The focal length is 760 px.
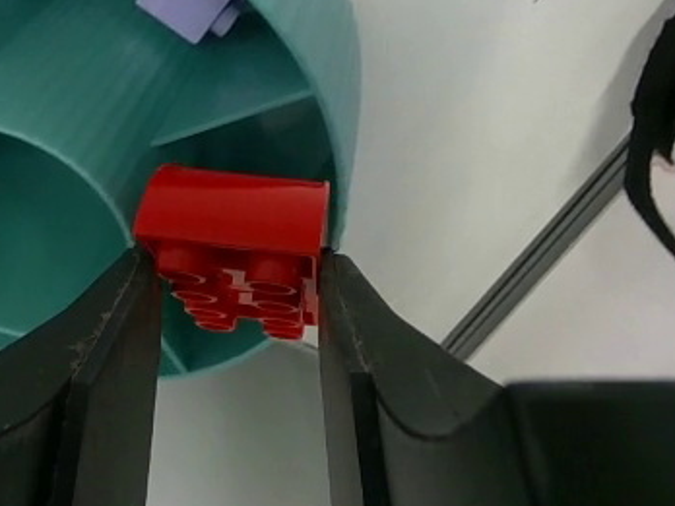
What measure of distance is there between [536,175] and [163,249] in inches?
6.89

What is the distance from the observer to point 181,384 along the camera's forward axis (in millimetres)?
408

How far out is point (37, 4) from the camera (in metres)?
0.186

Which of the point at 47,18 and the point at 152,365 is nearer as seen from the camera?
the point at 152,365

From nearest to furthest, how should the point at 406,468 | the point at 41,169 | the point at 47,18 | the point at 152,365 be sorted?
the point at 406,468 → the point at 152,365 → the point at 47,18 → the point at 41,169

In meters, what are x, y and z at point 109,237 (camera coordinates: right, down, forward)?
(-0.063, -0.004, 0.207)

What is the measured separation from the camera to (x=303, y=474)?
1.351 feet

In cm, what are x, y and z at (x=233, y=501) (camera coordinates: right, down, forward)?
(-5.2, 12.2, 38.4)

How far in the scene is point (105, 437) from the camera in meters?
0.097

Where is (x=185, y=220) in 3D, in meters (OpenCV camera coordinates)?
(-0.028, -0.006, 0.136)

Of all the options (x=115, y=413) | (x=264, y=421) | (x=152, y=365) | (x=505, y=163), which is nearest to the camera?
(x=115, y=413)

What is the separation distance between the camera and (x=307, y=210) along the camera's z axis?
0.444 feet

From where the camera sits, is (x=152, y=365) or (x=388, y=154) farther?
(x=388, y=154)

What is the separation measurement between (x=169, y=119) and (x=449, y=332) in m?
0.190

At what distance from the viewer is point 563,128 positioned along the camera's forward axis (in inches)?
10.36

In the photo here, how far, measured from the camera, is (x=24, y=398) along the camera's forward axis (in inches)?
3.10

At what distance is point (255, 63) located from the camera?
18.2 cm

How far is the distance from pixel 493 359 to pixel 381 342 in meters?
0.241

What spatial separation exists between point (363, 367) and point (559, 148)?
0.651 ft

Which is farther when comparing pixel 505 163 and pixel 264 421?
pixel 264 421

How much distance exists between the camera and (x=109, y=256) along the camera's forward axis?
20.0 centimetres

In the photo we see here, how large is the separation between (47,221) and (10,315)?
1.34 inches
